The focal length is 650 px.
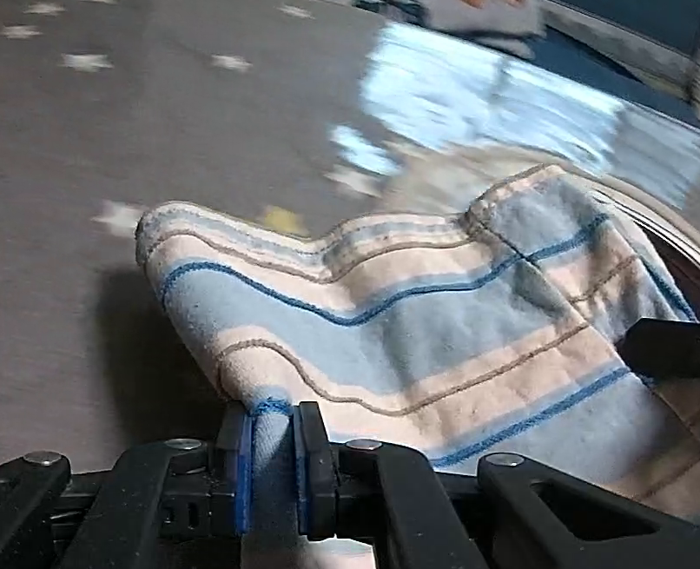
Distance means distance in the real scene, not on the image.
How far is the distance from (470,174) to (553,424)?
22.2 centimetres

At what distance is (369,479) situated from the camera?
0.346 feet

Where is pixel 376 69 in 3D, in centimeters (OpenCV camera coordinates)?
(2.3, -16.5, 48.0)

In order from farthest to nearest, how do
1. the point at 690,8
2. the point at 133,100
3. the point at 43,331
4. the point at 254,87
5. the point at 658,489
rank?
the point at 690,8, the point at 254,87, the point at 133,100, the point at 43,331, the point at 658,489

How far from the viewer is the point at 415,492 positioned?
0.09 metres

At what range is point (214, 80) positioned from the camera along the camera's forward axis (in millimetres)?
401

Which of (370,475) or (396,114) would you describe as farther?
(396,114)

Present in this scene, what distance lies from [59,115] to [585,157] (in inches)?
14.97

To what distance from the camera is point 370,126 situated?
414 millimetres

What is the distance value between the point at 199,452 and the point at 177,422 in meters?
0.12

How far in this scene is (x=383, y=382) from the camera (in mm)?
199

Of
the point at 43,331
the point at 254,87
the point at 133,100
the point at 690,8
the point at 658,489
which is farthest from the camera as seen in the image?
the point at 690,8

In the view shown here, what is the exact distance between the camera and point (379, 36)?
52.9 centimetres

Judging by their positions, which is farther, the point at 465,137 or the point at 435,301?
the point at 465,137

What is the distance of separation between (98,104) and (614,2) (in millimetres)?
1817

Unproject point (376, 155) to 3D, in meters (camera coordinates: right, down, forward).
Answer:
(0.017, -0.078, 0.390)

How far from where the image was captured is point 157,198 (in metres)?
0.31

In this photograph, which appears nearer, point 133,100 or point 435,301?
point 435,301

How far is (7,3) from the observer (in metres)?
0.41

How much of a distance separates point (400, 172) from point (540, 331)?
185 millimetres

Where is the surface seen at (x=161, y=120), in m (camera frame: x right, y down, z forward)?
(-0.107, -0.095, 0.354)

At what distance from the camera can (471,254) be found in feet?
0.77

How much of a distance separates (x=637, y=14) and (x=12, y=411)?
6.608 feet
